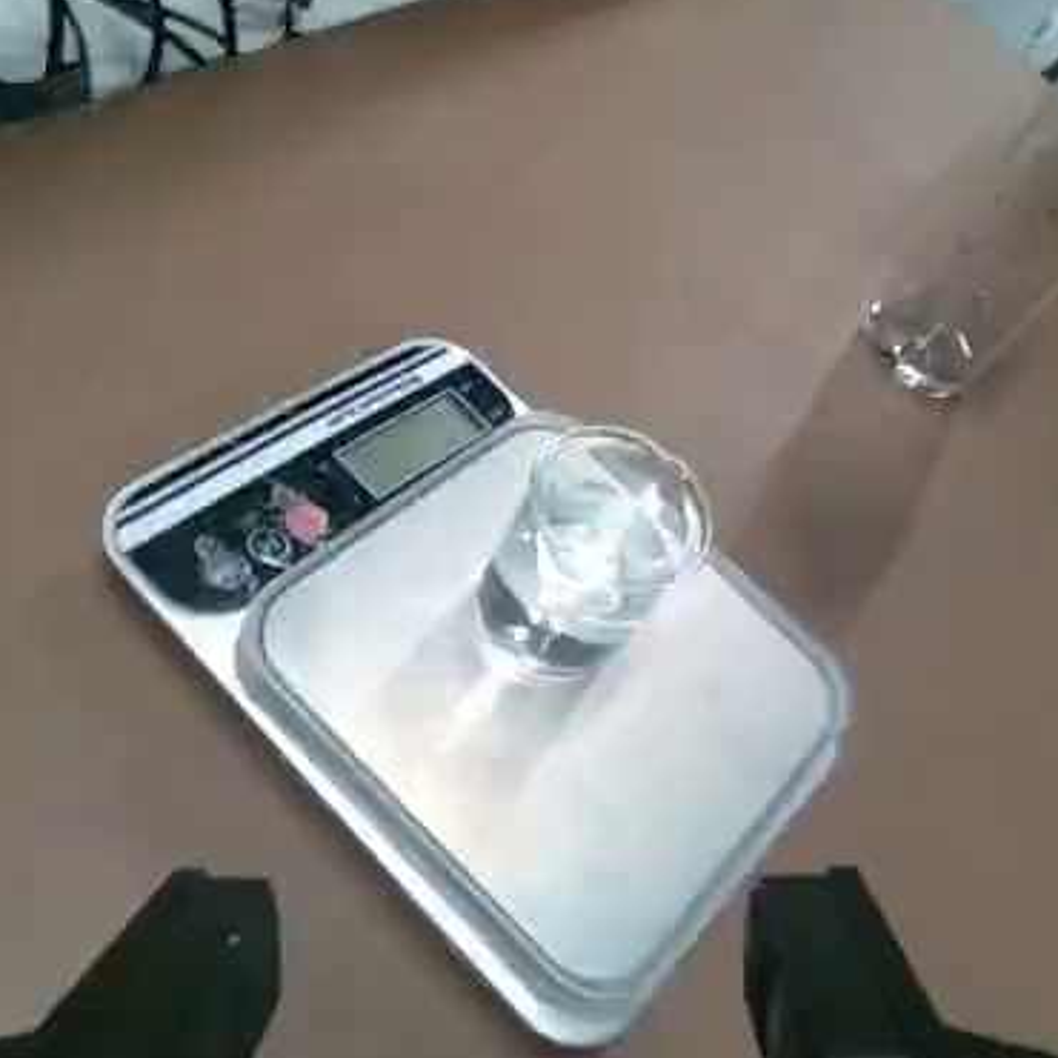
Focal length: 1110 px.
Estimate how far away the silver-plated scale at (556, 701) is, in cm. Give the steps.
True size ~ 20.5 cm
Edges: (254, 417), (731, 894)
Size in pixels = sqrt((731 - 254)**2 + (894 - 417)**2) = 675 px
Depth = focal length * true size / size in pixels = 1110 * 20.5 / 675 = 33.7 cm
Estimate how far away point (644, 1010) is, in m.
0.31
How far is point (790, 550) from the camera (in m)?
0.43
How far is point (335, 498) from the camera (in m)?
0.35
